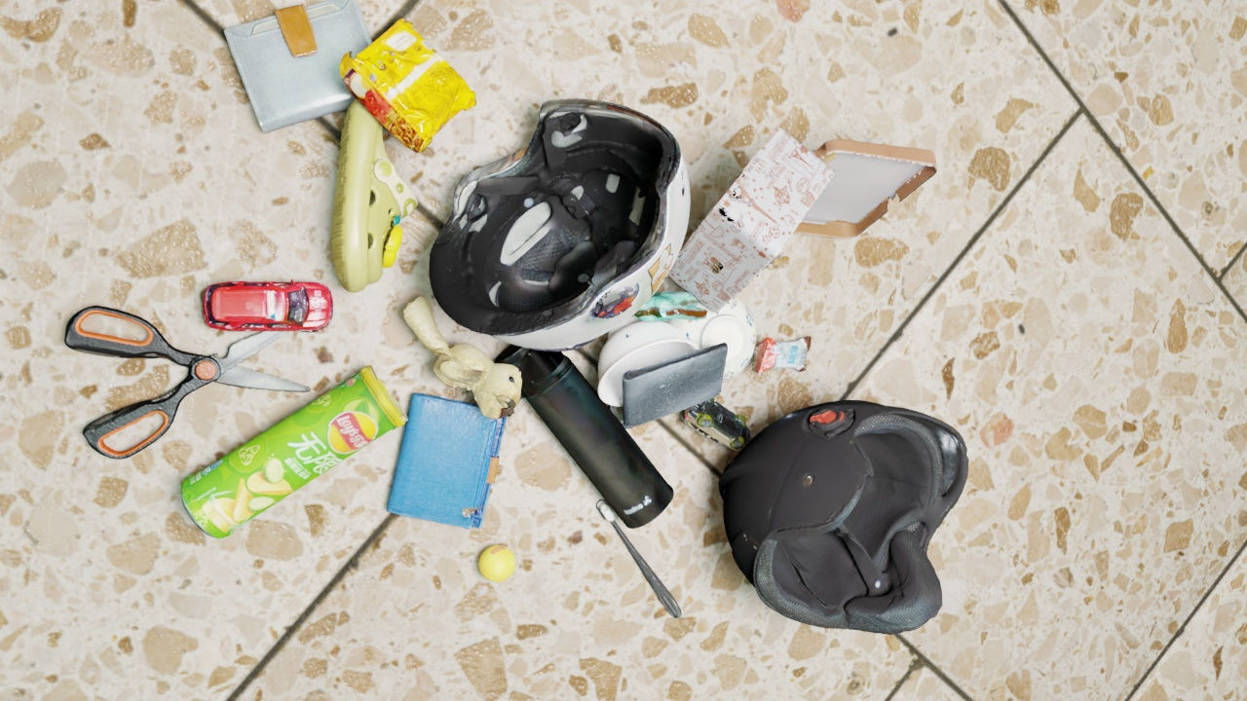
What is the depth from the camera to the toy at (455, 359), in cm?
92.0
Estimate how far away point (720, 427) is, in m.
1.020
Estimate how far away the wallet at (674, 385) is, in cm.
96.9
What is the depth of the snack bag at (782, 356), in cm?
104.1
